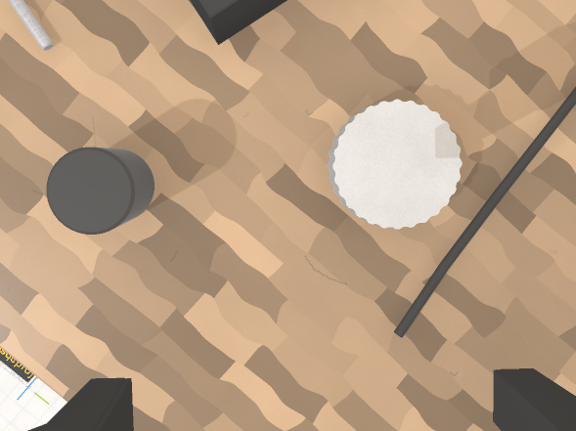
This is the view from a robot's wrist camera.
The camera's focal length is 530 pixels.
Q: I need to center on the spot at pixel (107, 21). Shift left or right?
A: left
Q: How should I move, left or right, to get my gripper in line with the drill bit?
A: left
Q: how far should the hand go to the side and up or down to be in front of the cylinder
A: left: 7.7 centimetres, up: 4.3 centimetres
